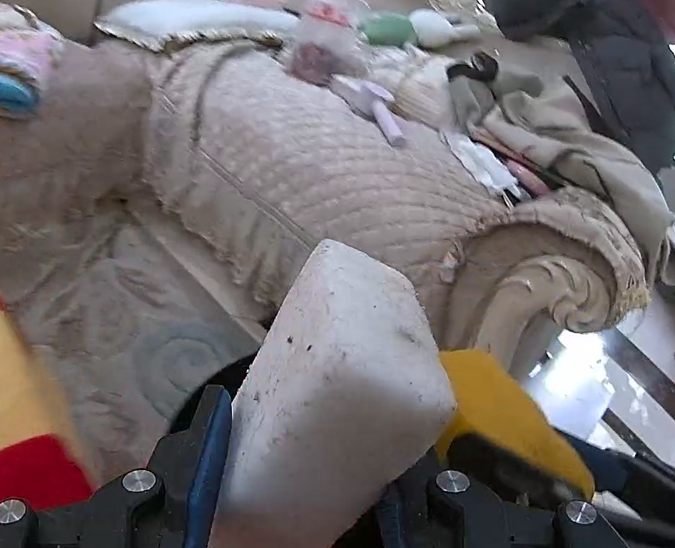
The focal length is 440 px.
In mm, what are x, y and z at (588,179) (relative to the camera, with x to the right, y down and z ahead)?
(470, -178, 711)

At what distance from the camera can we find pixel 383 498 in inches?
3.29

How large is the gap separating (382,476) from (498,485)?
7.3 cm

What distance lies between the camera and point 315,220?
74.5cm

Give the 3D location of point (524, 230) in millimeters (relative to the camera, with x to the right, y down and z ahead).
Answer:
(249, -59, 545)

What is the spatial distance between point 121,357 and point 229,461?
76.0 centimetres

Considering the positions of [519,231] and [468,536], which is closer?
[468,536]

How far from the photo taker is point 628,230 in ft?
2.065

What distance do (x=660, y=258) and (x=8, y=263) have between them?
52.77 inches

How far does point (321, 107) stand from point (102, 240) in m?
0.614

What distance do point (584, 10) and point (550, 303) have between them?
3.325 feet

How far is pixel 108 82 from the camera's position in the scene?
893mm

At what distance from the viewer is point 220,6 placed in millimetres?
1246

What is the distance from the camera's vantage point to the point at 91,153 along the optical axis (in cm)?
91.4

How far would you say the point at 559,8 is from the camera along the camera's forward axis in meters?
0.981

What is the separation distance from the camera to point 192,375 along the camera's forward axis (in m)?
0.767

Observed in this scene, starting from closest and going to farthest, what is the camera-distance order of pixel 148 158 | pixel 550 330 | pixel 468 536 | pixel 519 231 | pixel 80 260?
pixel 468 536 → pixel 519 231 → pixel 550 330 → pixel 80 260 → pixel 148 158

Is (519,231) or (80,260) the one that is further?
(80,260)

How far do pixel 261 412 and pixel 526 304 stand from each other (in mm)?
546

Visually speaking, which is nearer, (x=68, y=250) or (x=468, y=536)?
(x=468, y=536)

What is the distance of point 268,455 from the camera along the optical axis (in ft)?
0.260

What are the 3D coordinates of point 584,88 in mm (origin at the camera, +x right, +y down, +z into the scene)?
(653, -486, 945)

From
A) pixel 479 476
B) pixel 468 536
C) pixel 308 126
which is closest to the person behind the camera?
pixel 468 536
